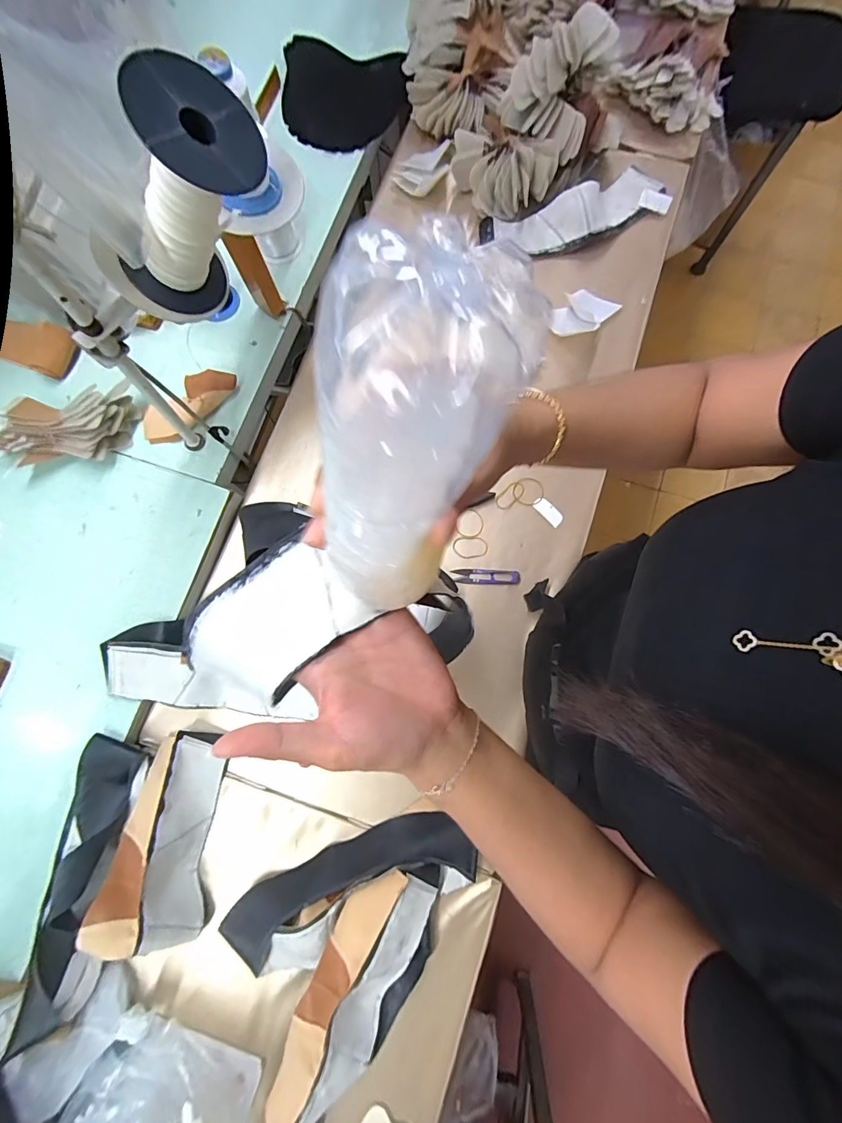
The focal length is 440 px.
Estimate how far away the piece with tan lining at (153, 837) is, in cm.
55.1
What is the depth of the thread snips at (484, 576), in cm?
65.6
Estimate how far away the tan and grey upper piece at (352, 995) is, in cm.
51.9
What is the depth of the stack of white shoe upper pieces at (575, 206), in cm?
74.9
